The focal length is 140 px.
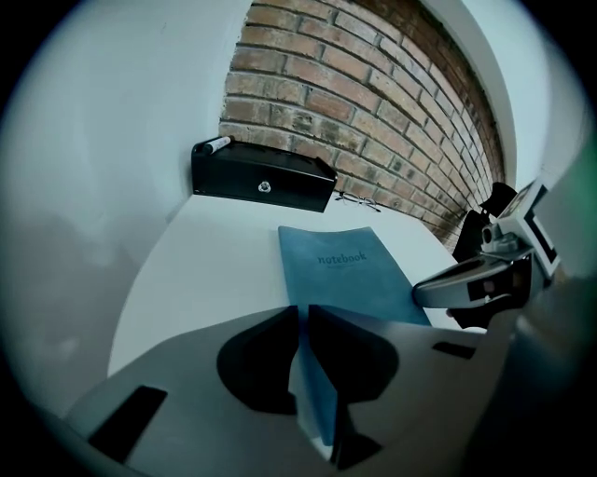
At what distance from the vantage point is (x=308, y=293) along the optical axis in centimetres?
13.3

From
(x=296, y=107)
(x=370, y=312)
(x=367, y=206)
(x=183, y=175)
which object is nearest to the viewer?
(x=370, y=312)

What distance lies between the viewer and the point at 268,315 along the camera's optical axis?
0.285 ft

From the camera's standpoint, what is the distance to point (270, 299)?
0.122 metres

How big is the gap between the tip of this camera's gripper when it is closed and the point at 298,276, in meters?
0.036

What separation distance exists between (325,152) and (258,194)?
0.219 m

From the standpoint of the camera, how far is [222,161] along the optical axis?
0.585ft

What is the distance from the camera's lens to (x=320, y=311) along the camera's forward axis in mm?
92

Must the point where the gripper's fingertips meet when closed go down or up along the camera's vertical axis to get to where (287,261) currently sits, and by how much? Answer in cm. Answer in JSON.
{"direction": "up", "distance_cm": 2.6}

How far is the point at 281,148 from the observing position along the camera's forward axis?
11.89 inches

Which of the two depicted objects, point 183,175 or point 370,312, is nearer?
point 370,312

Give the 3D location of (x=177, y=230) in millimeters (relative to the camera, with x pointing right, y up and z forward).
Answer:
(-152, 8, 142)

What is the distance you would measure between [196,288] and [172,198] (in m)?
0.145

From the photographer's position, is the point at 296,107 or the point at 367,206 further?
the point at 367,206

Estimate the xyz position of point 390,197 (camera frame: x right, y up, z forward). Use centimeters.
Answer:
(32.5, 14.6, 45.2)

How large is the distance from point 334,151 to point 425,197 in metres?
0.482

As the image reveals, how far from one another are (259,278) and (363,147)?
1.318ft

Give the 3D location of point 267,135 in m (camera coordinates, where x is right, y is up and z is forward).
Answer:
(-0.076, 0.232, 0.276)

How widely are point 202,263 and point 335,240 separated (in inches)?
6.23

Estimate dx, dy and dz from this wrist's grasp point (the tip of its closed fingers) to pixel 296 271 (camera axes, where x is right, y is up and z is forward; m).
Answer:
(-0.013, 0.017, 0.036)

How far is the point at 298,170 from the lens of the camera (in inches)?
8.51

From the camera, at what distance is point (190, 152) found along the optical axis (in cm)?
17.7

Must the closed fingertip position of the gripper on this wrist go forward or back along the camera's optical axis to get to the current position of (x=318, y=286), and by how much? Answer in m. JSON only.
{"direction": "forward", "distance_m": 0.028}

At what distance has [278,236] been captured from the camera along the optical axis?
0.621ft

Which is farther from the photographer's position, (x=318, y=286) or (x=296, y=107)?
(x=296, y=107)

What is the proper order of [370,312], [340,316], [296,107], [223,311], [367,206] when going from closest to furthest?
[340,316], [223,311], [370,312], [296,107], [367,206]

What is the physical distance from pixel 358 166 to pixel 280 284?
1.262 feet
